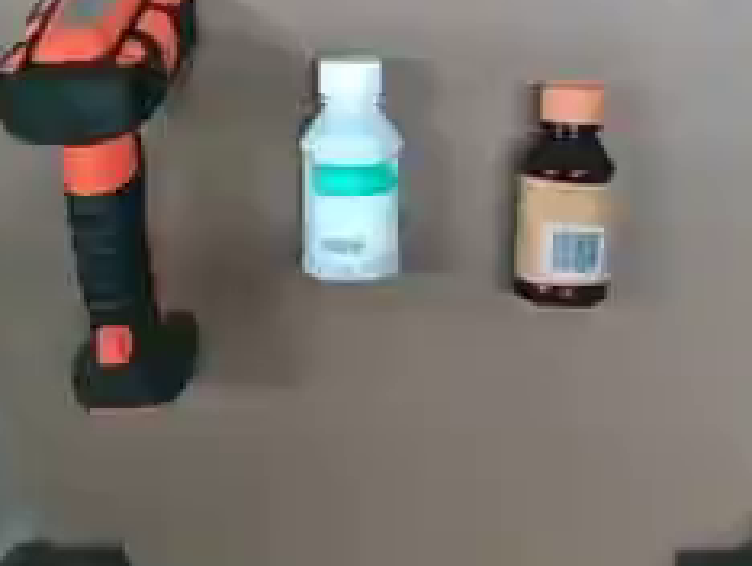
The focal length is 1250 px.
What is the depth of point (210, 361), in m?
0.620
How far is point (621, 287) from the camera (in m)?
0.603
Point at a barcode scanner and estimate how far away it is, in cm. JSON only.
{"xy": [101, 56], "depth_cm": 50.7}
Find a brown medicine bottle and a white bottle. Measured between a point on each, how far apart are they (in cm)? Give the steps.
Brown medicine bottle: at (564, 168), depth ≈ 55.7 cm
White bottle: at (351, 146), depth ≈ 55.3 cm
Difference across the image ≈ 9.5 cm
Depth difference = 55.7 - 55.3 = 0.4 cm
Distance = √(difference across the image² + depth difference²) = √(9.5² + 0.4²) = 9.5 cm
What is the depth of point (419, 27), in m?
0.581
